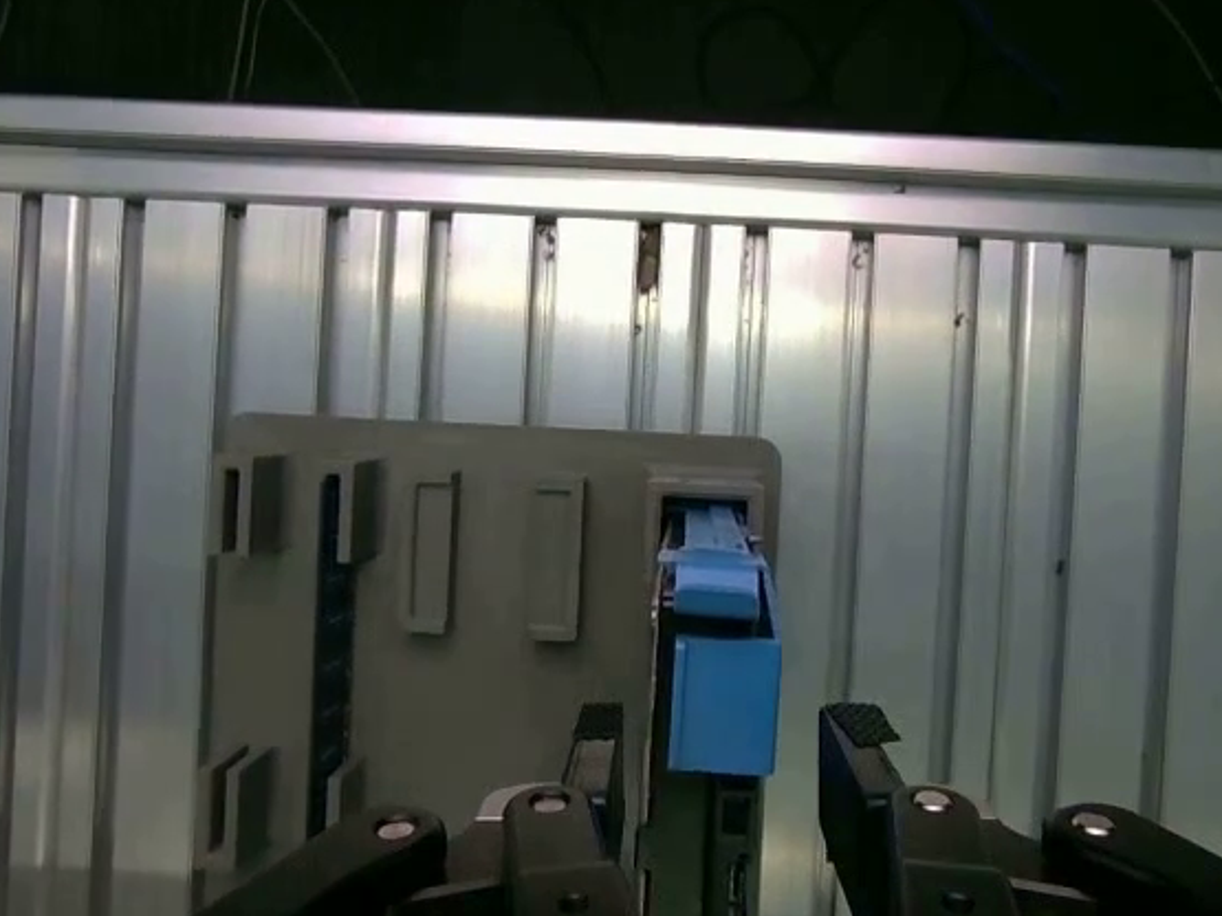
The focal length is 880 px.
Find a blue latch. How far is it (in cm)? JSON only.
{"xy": [727, 663], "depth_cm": 16.8}
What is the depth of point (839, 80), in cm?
116.4
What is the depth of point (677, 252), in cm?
32.9
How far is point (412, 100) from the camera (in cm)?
118.8
